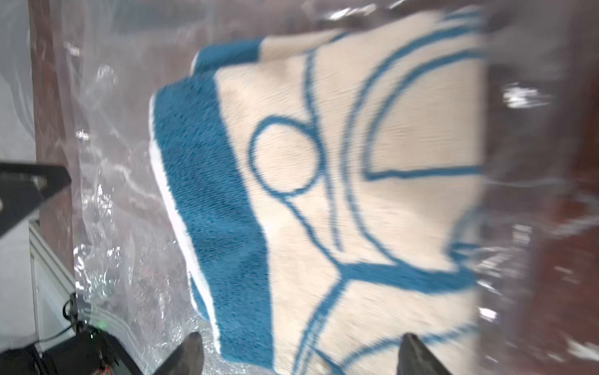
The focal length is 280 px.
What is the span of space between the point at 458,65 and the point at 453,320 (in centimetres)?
11.4

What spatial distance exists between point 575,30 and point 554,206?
7.3 cm

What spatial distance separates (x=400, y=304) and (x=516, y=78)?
119mm

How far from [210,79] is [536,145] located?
0.571 ft

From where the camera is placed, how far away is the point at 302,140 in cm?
14.9

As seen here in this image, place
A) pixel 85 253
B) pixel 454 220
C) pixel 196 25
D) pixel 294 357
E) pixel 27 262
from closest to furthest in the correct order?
pixel 454 220
pixel 294 357
pixel 196 25
pixel 85 253
pixel 27 262

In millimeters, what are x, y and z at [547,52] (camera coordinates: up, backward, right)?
(57, -124, 113)

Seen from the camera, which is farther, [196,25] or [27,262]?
[27,262]

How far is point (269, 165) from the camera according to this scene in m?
0.16

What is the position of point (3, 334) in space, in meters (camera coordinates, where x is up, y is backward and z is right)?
(-0.324, -0.658, -0.703)

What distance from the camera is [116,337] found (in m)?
0.43

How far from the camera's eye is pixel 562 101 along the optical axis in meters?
0.12

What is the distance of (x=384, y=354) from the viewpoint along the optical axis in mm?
156

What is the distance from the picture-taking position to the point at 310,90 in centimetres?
14.4

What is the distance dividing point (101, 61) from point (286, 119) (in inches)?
12.81

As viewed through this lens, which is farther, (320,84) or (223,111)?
(223,111)

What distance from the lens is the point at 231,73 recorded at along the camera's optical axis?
15.9 centimetres

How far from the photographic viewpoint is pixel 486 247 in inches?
5.82

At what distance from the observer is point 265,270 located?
182 mm

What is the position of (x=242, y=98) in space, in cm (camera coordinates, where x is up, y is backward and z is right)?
(4.7, -15.7, -3.2)

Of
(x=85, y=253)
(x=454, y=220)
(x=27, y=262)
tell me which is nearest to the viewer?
(x=454, y=220)

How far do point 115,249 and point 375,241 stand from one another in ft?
1.30

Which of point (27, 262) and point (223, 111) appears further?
point (27, 262)
